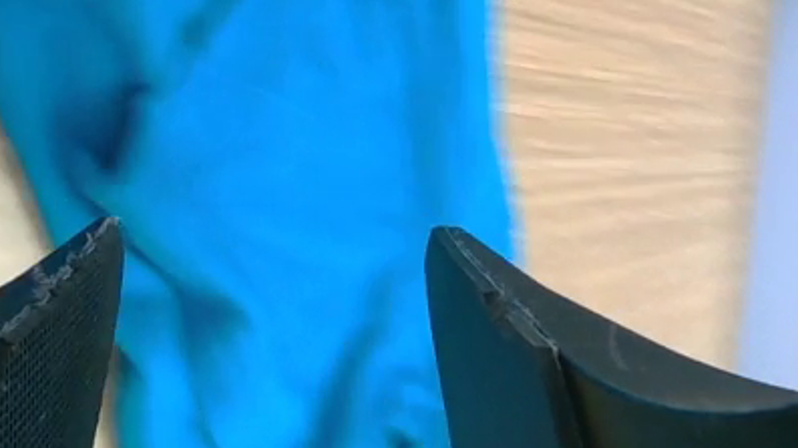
Determine the left-right offset of the cloth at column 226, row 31 from the fingertips. (Unit: cm)
left: 1.7 cm
How much more forward travel do the fingers need to be level with the cloth (cm)?
about 9.5 cm
